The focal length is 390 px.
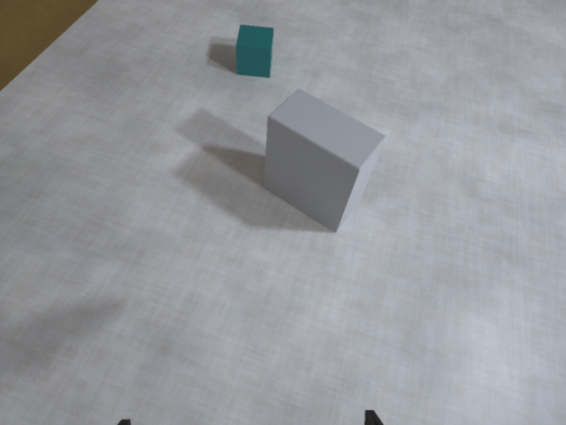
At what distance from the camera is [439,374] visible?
0.772 ft

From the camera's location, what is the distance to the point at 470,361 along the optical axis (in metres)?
0.241

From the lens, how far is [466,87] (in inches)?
14.95

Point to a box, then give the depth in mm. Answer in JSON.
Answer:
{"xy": [319, 158], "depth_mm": 235}

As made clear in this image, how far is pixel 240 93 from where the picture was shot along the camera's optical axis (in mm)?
353

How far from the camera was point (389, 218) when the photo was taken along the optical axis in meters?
0.293

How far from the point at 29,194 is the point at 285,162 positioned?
7.34 inches

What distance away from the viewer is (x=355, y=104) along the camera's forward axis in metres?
0.355

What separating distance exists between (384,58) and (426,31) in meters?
0.075

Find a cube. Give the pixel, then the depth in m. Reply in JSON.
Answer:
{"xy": [255, 50], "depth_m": 0.343}

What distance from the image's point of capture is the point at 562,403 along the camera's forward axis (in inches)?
9.12

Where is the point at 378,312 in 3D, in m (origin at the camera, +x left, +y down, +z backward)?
(-0.062, 0.064, -0.253)

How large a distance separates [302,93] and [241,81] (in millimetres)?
130

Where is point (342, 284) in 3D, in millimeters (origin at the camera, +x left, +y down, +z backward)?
(-40, 48, -262)

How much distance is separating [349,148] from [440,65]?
0.765 feet

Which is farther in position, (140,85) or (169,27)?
(169,27)

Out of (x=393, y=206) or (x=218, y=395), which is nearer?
(x=218, y=395)

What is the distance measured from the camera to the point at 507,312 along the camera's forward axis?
0.851ft

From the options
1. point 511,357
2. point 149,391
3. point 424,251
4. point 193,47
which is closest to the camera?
point 149,391
